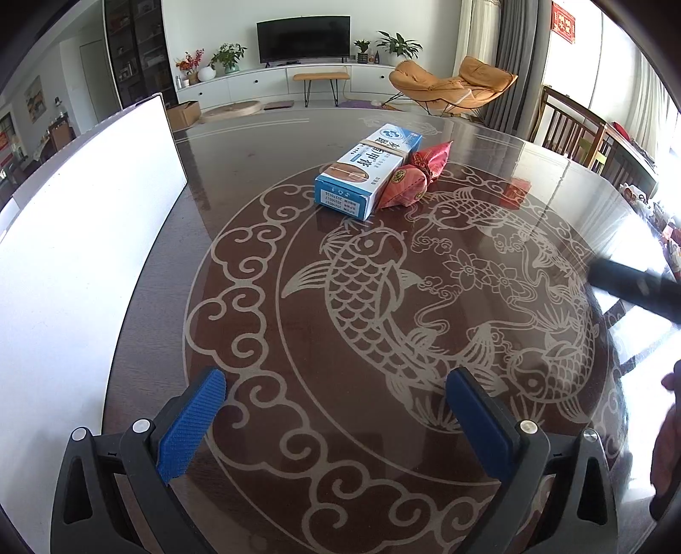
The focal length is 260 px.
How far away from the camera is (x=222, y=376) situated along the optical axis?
0.355ft

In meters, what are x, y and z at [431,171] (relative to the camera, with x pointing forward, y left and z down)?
(0.187, -0.080, -0.100)

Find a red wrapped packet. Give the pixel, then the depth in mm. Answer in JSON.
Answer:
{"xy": [415, 175], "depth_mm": 159}

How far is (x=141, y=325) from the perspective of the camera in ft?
0.416

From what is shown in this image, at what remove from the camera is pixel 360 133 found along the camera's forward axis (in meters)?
0.273

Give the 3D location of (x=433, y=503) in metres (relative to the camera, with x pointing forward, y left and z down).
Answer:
(0.079, -0.042, 0.088)

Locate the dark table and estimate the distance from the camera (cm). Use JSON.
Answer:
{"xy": [264, 179], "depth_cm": 20.8}

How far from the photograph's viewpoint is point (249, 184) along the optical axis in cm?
20.5

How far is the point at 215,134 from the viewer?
297mm

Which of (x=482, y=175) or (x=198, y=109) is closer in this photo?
(x=482, y=175)

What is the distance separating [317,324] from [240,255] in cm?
6.9

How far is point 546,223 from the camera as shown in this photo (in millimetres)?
186

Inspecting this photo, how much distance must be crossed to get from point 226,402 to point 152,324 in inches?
2.73

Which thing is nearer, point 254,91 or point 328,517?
point 328,517

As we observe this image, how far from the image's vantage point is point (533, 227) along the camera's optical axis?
0.180 metres

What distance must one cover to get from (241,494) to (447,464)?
8.9 cm

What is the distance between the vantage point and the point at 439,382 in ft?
0.365

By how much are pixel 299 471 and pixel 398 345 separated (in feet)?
0.242

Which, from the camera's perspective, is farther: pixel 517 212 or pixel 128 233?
pixel 517 212

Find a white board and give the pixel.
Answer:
[85,222]
